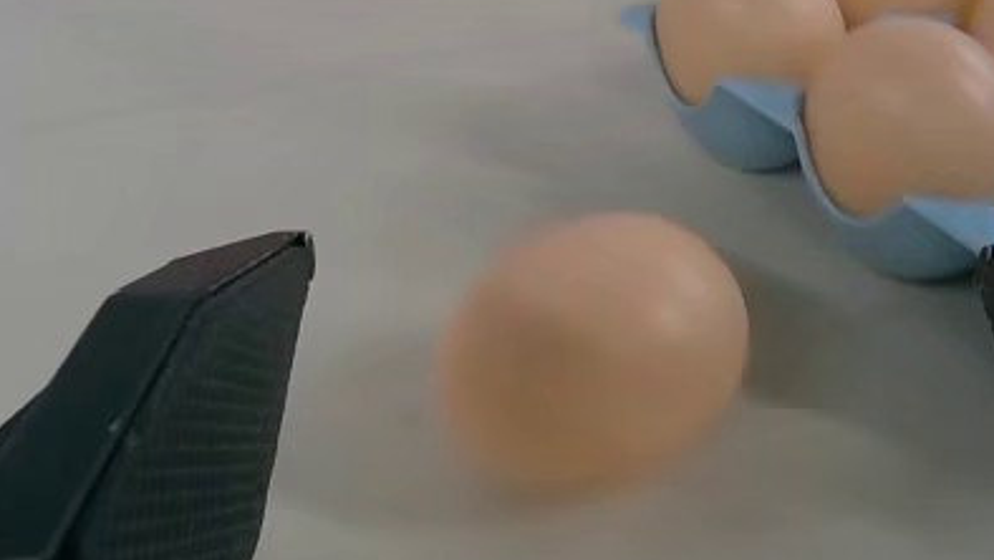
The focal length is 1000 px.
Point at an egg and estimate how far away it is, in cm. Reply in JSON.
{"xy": [594, 349], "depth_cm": 13.7}
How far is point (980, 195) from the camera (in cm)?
16.5
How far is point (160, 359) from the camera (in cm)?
6.8
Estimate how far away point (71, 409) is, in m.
0.065
